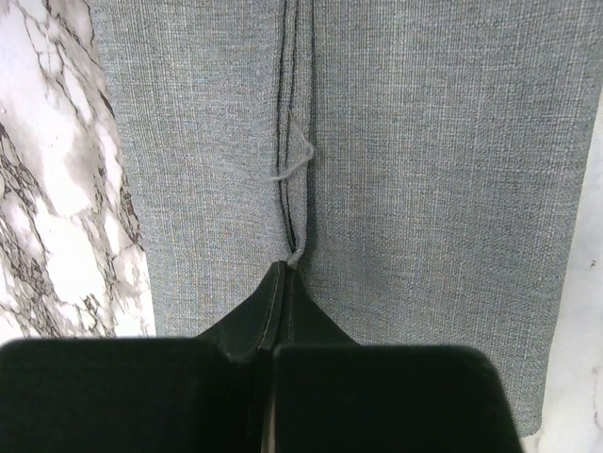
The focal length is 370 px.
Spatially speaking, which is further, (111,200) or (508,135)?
(111,200)

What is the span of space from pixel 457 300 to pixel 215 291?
10.2 centimetres

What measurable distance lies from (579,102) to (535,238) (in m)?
0.04

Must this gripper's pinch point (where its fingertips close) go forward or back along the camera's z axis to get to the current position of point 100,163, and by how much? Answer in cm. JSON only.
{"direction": "forward", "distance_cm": 2.6}

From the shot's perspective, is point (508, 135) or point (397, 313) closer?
point (508, 135)

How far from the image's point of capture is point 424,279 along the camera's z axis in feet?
0.47

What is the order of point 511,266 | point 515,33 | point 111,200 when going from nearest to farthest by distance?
point 515,33, point 511,266, point 111,200

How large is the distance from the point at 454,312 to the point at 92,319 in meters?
0.20

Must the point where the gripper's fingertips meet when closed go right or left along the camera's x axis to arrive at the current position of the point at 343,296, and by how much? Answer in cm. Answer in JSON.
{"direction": "right", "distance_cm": 2.3}

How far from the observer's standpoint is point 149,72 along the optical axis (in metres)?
0.14

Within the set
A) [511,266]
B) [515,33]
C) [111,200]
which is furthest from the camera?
[111,200]

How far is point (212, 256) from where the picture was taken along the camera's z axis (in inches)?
6.38

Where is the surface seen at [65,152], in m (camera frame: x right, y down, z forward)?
(-0.117, -0.038, 0.179)

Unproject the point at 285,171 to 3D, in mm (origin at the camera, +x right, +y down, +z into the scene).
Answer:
(-7, -23, 140)

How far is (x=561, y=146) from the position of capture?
11.6cm

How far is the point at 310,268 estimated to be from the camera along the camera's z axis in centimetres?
15.1

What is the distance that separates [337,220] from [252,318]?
64 mm

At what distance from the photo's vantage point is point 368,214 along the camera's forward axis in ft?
0.46

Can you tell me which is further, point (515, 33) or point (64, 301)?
point (64, 301)

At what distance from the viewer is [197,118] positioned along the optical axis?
14.5 cm

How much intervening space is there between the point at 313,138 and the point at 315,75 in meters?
0.02

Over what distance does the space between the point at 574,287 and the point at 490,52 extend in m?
0.09

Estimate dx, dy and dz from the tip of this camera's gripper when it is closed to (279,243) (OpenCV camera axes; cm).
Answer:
(-0.4, -1.3, 0.0)

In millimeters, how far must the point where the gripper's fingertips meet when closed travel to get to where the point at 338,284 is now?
21

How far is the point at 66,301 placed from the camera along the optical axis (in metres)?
0.22

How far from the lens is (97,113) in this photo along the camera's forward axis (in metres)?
0.17

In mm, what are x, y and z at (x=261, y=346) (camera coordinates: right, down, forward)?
(-8, 23, 73)
